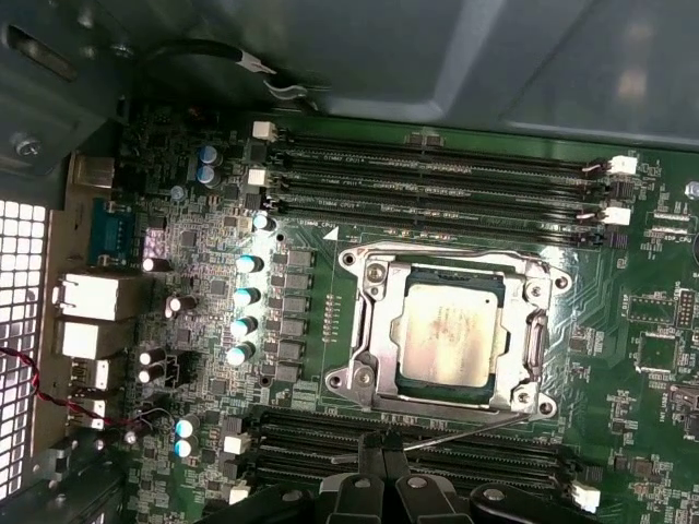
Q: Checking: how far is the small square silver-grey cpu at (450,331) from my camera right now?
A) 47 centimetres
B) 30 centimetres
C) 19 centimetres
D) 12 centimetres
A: C
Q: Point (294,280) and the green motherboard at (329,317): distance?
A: 2 centimetres.
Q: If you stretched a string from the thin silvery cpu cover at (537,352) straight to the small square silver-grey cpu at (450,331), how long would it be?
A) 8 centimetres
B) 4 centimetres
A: B
